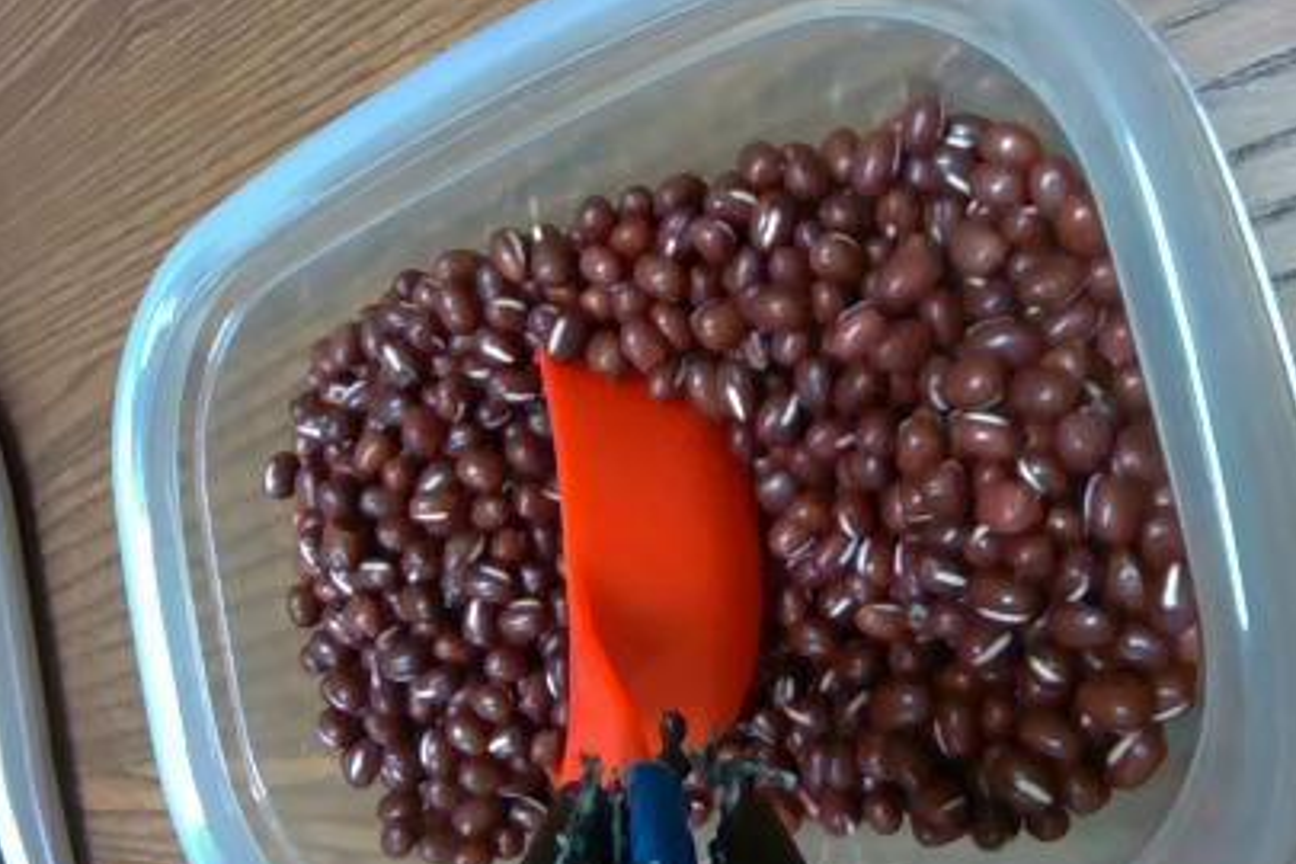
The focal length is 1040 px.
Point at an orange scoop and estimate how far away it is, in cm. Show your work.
Location: (654, 484)
Edge pixels: (567, 570), (759, 564)
Apparent size = √((759 − 567)² + (570 − 564)²) = 192 px
Actual size ≈ 2.4 cm
Depth = focal length × actual size / apparent size = 1040 × 2.4 / 192 = 13.0 cm
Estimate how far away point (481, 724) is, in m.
0.144
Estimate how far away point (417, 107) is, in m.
0.127
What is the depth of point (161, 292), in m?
0.152
